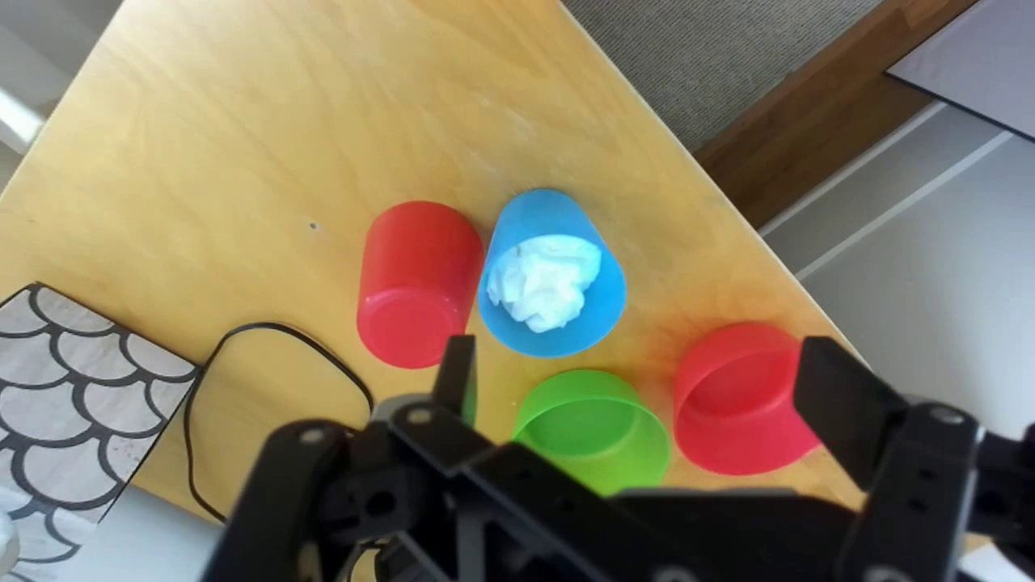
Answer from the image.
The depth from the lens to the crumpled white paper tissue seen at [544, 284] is 28.7 cm.
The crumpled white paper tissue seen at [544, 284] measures 4.6 cm across.
